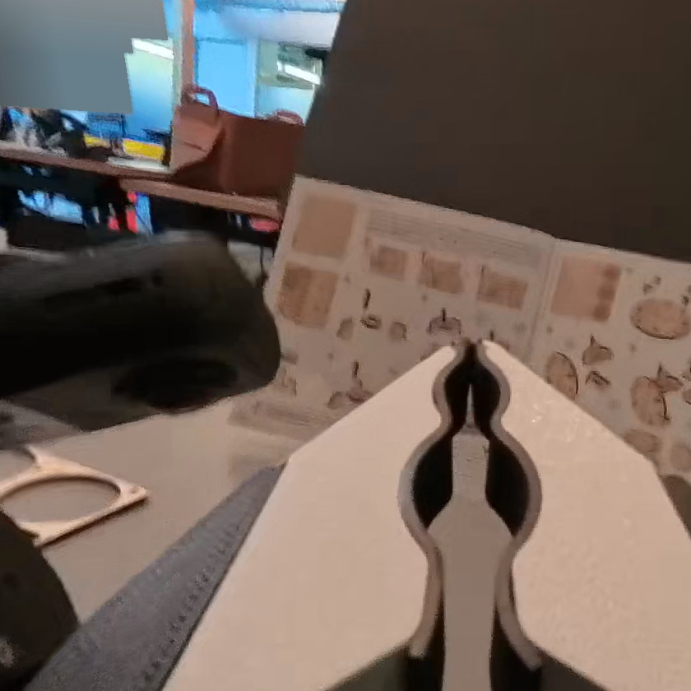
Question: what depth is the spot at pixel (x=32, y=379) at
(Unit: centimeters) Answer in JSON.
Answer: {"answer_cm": 14.0}

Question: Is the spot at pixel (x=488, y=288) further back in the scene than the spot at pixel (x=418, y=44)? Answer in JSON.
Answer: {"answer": false}

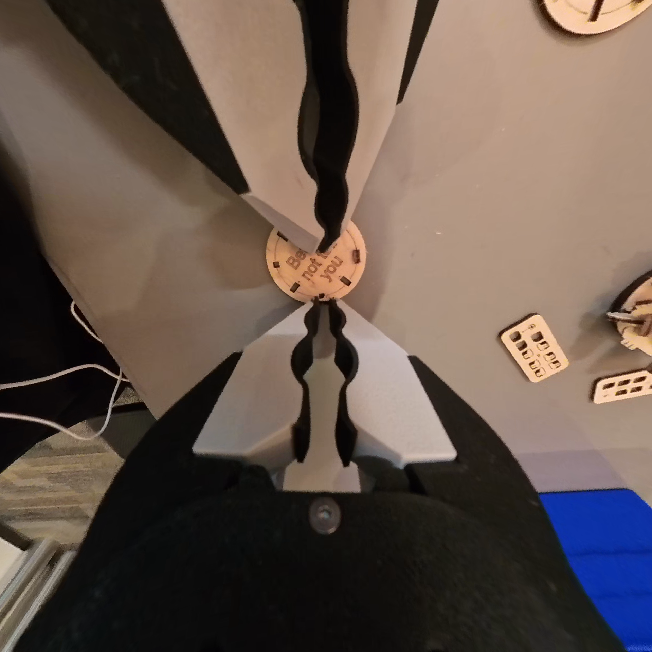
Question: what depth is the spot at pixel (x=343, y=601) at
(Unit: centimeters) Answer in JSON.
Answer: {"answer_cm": 4.0}

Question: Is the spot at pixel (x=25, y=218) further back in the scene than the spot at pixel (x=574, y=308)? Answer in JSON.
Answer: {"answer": false}

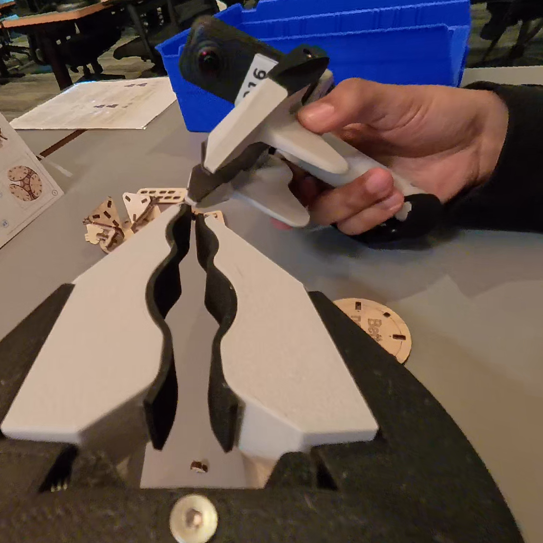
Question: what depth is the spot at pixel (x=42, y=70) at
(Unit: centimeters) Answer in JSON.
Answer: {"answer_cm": 375.8}

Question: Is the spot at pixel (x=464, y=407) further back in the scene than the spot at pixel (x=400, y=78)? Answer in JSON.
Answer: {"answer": false}

